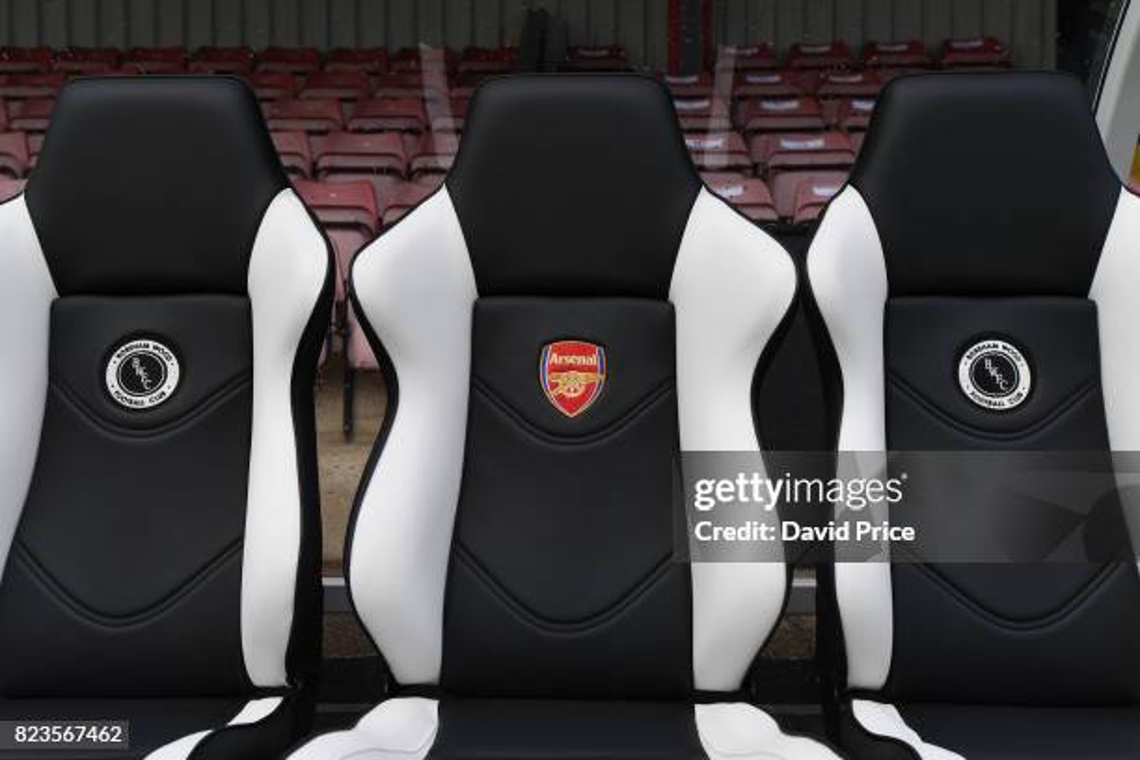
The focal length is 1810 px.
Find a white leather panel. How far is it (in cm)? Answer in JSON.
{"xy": [863, 407], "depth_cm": 220.1}
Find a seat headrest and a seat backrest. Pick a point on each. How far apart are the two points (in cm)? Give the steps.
Seat headrest: at (988, 185), depth ~ 226.0 cm
Seat backrest: at (565, 405), depth ~ 226.0 cm
Offset across the image ~ 59.4 cm
Depth offset = 226.0 - 226.0 = 0.0 cm
Straight-line distance = sqrt(offset across the image**2 + depth offset**2) = sqrt(59.4**2 + 0.0**2) = 59.4 cm
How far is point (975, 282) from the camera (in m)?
2.283
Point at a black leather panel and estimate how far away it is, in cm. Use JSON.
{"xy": [570, 515], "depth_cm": 223.7}
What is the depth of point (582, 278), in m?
2.282
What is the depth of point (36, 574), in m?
2.234
